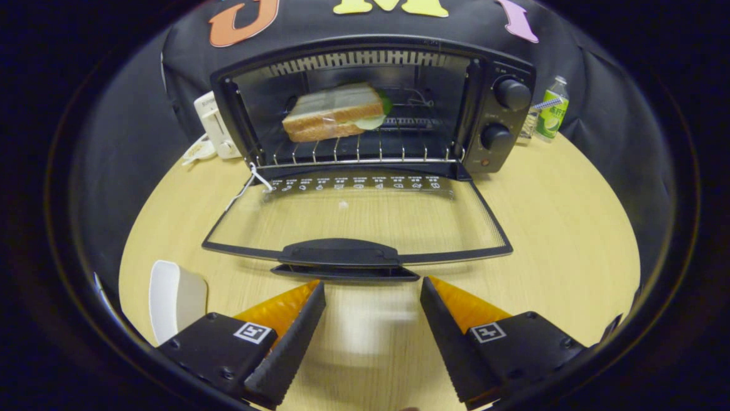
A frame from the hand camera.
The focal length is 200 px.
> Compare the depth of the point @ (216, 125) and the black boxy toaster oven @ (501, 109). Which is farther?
point @ (216, 125)
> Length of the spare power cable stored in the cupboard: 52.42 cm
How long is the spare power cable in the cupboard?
52.42 cm
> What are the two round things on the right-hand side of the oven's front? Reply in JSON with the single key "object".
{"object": "black control knobs"}
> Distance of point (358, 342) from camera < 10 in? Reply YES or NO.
YES
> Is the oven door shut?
No, it's open.
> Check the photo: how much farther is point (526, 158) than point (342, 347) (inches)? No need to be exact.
6
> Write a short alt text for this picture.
A two-jawed gripper faces an open black toaster oven with a sandwich inside, on a light wooden table.
